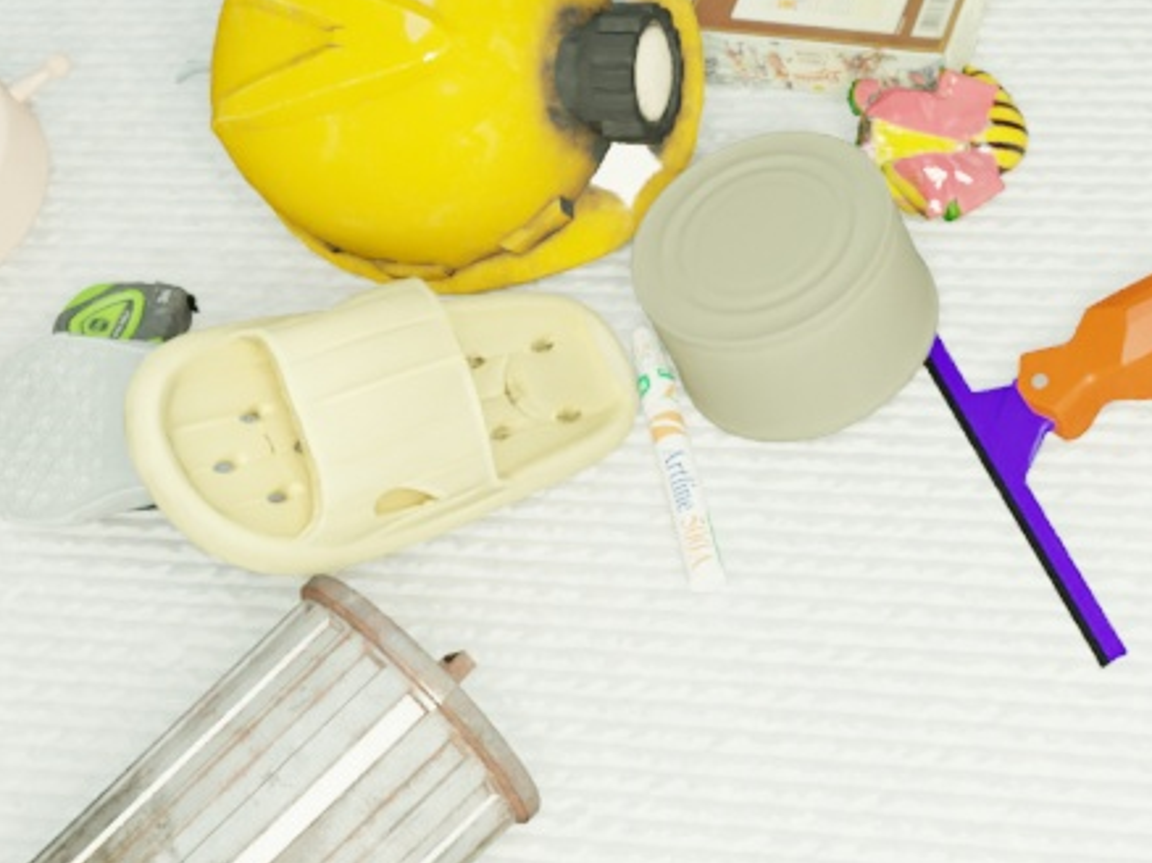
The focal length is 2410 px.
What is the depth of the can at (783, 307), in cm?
110.3
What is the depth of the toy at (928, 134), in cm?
117.3
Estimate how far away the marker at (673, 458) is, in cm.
109.8
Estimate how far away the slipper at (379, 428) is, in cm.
102.2
